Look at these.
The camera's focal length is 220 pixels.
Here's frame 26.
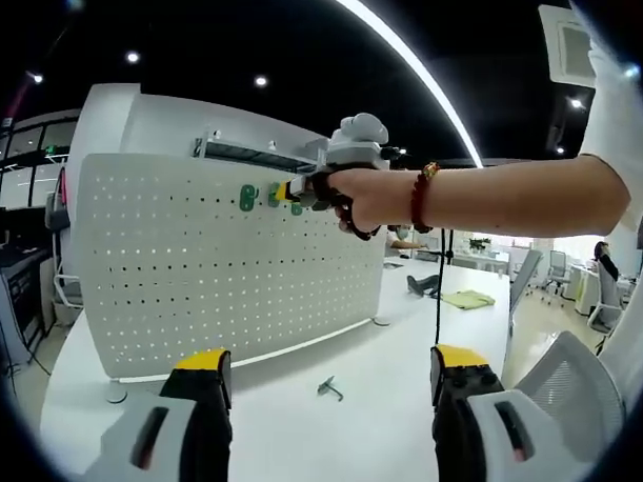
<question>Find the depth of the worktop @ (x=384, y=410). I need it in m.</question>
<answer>0.266 m</answer>
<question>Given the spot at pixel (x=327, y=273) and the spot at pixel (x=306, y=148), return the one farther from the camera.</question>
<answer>the spot at pixel (x=306, y=148)</answer>
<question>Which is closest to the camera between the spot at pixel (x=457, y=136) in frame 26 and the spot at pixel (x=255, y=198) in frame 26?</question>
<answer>the spot at pixel (x=255, y=198) in frame 26</answer>
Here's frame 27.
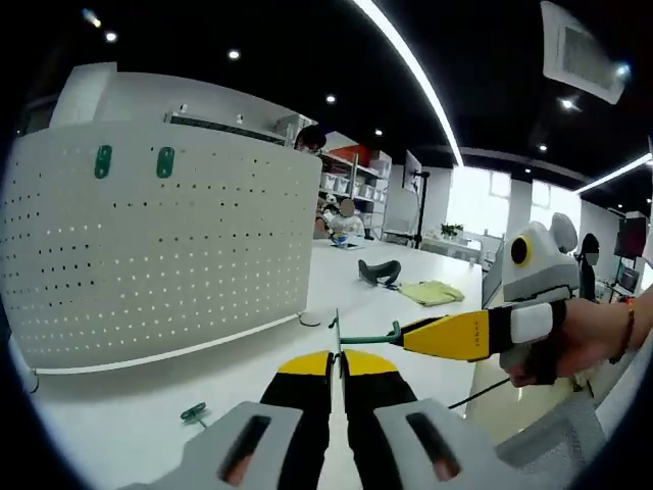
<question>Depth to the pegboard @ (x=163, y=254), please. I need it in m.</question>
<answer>0.246 m</answer>
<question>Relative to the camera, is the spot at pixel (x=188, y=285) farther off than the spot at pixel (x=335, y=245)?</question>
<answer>no</answer>
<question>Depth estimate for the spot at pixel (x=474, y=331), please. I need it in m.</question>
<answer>0.093 m</answer>
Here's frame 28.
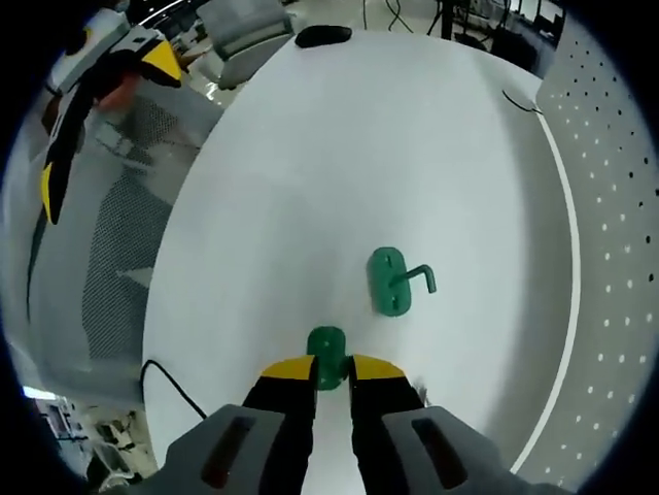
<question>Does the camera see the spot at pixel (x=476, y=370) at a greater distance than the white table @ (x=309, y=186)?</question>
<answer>no</answer>
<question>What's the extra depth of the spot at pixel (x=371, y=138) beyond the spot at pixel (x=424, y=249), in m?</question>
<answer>0.029 m</answer>
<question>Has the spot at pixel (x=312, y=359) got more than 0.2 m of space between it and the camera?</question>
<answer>no</answer>
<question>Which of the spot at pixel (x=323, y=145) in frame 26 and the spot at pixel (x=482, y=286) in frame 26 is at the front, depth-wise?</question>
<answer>the spot at pixel (x=482, y=286) in frame 26</answer>
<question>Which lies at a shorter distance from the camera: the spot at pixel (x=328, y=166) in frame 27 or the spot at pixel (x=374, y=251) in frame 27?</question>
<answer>the spot at pixel (x=374, y=251) in frame 27</answer>
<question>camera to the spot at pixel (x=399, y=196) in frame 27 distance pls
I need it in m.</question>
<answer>5.271 m</answer>
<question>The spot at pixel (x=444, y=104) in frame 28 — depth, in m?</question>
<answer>0.167 m</answer>
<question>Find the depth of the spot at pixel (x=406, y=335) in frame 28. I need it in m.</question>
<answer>0.129 m</answer>
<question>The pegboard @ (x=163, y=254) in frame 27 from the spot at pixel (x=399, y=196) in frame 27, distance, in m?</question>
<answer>5.574 m</answer>
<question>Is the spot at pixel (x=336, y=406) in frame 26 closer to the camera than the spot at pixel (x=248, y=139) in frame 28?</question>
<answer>no</answer>
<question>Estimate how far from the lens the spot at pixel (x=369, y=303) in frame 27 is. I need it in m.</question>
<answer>0.629 m</answer>
